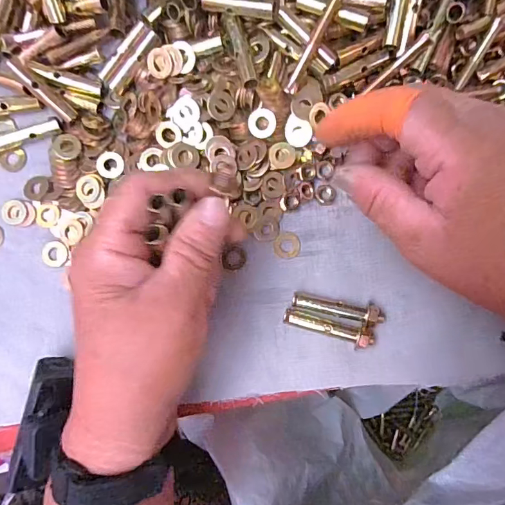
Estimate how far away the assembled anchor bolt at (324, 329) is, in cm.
25.7
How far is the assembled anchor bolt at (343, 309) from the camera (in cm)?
25.8
